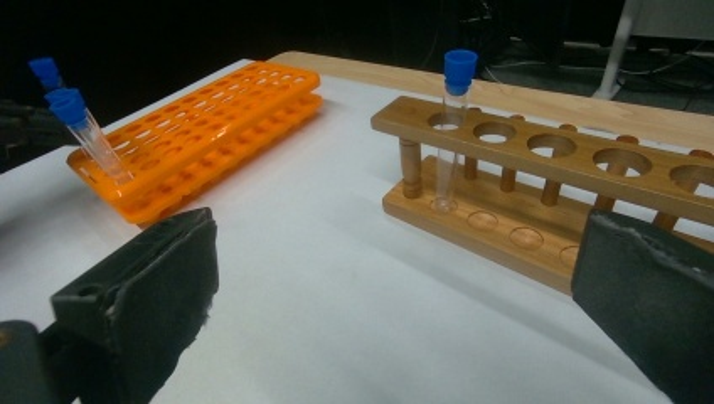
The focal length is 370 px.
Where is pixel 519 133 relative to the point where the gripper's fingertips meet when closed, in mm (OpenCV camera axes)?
(79, -43, 83)

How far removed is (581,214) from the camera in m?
0.238

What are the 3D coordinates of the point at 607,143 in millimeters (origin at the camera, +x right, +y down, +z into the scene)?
(123, -28, 178)

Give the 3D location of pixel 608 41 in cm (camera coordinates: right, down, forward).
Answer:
(125.5, -79.6, 180.3)

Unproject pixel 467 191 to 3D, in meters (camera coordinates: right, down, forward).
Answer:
(0.083, -0.008, 0.273)

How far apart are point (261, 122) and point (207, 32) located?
104.0cm

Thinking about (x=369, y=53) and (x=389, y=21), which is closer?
(x=389, y=21)

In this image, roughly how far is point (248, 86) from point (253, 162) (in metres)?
0.095

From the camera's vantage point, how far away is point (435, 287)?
0.233 metres

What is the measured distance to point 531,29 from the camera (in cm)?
167.8

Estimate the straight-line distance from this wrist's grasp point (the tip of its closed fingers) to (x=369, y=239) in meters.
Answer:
0.162

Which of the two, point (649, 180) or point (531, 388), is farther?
point (531, 388)

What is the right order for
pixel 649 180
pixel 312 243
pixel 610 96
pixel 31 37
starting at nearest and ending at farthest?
pixel 649 180 < pixel 312 243 < pixel 31 37 < pixel 610 96

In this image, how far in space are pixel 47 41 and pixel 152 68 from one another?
10.28 inches

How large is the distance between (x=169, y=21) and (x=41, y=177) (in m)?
0.873

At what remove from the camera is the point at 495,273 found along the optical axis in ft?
0.763

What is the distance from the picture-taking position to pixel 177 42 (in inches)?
44.99

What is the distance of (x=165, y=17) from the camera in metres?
1.092

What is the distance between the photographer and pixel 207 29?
1.221 m

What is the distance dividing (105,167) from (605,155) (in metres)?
0.338

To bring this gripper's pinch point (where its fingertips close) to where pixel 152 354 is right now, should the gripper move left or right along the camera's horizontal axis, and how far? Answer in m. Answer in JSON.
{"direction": "left", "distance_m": 0.045}

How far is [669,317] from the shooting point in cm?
6.4

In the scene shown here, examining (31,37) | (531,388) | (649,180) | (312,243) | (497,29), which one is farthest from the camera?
(497,29)

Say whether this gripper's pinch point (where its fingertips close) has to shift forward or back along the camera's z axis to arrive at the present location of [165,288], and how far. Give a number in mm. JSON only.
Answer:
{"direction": "back", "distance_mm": 46}

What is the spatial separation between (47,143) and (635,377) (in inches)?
17.42

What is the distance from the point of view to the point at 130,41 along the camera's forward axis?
1.019 m

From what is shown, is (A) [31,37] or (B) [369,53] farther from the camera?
(B) [369,53]
